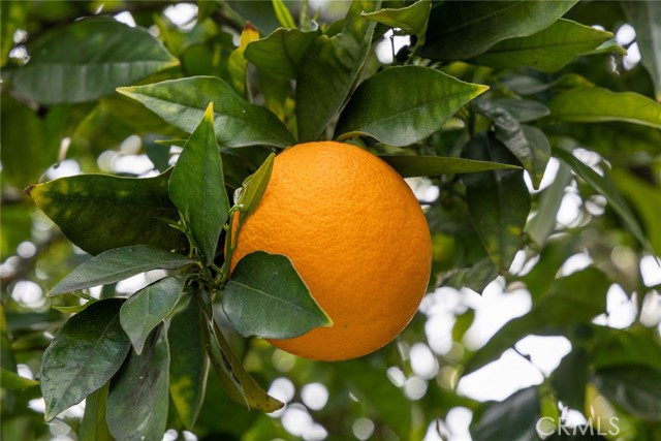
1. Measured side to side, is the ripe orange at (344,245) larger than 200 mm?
No.
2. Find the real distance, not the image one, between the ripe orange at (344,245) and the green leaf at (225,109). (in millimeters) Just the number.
87
